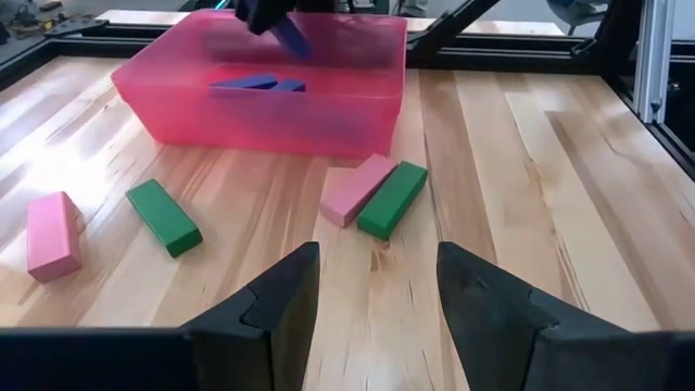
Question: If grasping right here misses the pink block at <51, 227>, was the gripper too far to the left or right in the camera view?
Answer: right

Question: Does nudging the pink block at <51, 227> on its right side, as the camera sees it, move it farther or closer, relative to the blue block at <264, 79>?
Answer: farther

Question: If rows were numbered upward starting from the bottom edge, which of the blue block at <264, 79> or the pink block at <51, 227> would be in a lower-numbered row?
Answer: the pink block

